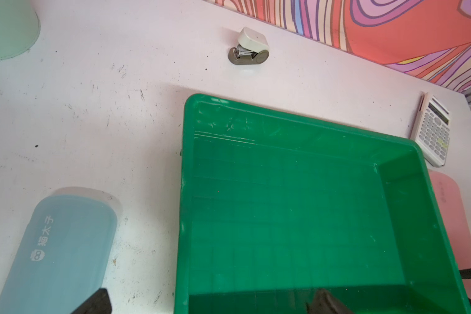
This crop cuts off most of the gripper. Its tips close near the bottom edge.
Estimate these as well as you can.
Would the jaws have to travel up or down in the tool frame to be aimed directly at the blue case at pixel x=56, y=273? down
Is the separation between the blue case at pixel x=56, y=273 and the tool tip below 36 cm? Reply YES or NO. YES
